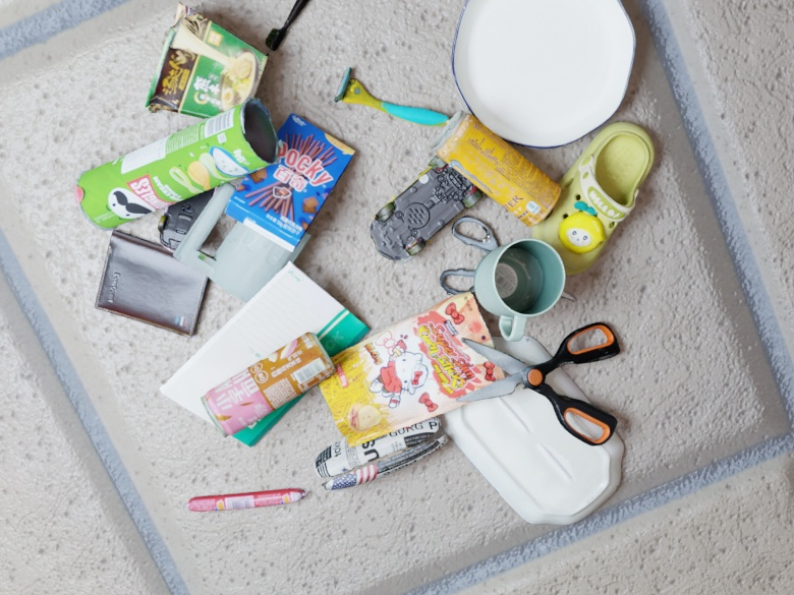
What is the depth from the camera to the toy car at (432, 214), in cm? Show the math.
Opposite edges: (379, 253), (461, 174)
True size parallel to the image plane ≈ 13.2 cm
Size in the image = √((461 − 379)² + (253 − 174)²) = 114 px
Focal length ≈ 930 px
Depth = focal length × true size ÷ size in the image = 930 × 13.2 ÷ 114 = 107.7 cm
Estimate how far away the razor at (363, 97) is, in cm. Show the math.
Opposite edges: (340, 82), (444, 124)
True size parallel to the image plane ≈ 12.7 cm
Size in the image = √((444 − 340)² + (124 − 82)²) = 112 px
Depth = focal length × true size ÷ size in the image = 930 × 12.7 ÷ 112 = 105.5 cm
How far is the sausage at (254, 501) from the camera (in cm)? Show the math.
Opposite edges: (187, 505), (305, 495)
True size parallel to the image plane ≈ 14.6 cm
Size in the image = √((305 − 187)² + (505 − 495)²) = 118 px
Depth = focal length × true size ÷ size in the image = 930 × 14.6 ÷ 118 = 115.1 cm
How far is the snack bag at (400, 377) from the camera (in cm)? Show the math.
Opposite edges: (331, 416), (491, 334)
True size parallel to the image plane ≈ 21.1 cm
Size in the image = √((491 − 331)² + (416 − 334)²) = 180 px
Depth = focal length × true size ÷ size in the image = 930 × 21.1 ÷ 180 = 109.0 cm
